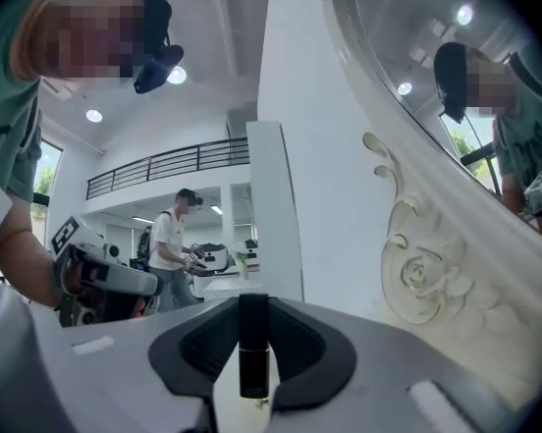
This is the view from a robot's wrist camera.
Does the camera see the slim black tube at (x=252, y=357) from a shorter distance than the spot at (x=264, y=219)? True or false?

True.

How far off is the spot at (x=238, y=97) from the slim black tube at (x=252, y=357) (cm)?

466.1cm.

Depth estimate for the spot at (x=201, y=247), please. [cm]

196.0cm.

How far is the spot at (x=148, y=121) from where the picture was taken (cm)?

296.9cm.

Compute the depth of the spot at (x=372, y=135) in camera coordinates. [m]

0.199m.

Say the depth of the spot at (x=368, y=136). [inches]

8.1in.

